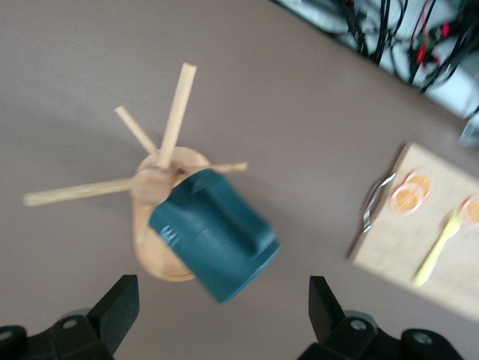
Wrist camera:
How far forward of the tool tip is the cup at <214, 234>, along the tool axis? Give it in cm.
6.9
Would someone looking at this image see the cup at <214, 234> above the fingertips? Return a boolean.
True
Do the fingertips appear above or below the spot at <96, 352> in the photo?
Above
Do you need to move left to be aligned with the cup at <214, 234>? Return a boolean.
True
